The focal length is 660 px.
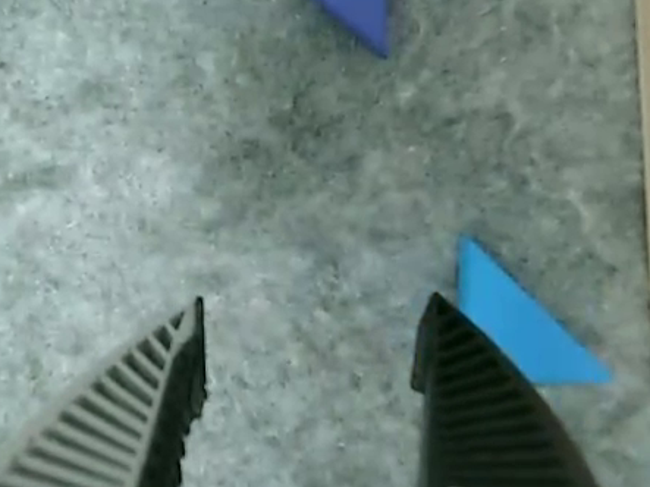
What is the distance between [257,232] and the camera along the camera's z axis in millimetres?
151

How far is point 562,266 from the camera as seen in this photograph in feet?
0.52

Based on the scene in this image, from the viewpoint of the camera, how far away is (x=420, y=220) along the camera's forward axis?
6.03 inches

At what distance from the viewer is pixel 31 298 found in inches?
5.93

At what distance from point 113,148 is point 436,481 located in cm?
9.8

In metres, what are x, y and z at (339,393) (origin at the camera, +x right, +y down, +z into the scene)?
(0.003, 0.037, 0.162)

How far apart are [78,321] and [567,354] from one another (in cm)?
11.2

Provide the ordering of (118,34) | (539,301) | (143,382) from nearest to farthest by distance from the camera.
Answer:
(143,382) → (118,34) → (539,301)

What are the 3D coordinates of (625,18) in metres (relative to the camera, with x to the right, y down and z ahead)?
(0.064, -0.048, 0.145)

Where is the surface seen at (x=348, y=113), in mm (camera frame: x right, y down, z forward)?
(5, -29, 146)

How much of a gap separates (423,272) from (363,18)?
2.31 inches

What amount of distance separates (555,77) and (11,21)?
11.7 centimetres

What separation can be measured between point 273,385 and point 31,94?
86mm

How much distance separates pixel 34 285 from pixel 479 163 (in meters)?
0.10

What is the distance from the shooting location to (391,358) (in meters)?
0.16

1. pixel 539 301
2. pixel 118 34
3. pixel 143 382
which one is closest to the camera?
pixel 143 382

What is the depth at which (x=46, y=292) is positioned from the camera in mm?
151

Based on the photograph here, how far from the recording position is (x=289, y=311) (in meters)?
0.16

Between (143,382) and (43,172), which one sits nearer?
(143,382)

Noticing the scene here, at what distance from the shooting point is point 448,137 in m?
0.15

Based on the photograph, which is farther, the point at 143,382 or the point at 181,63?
the point at 181,63

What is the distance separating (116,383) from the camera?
0.10m

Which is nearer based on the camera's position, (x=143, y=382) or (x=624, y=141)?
(x=143, y=382)
